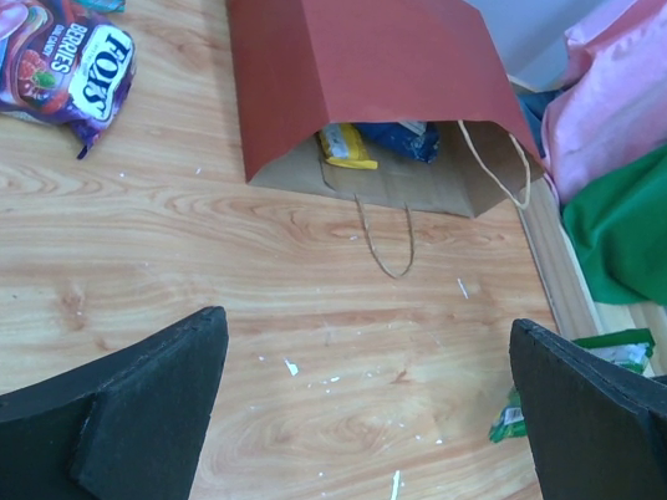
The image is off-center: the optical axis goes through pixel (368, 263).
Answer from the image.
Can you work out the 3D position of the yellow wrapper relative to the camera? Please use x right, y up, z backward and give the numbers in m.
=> [-0.028, 0.125, -0.525]
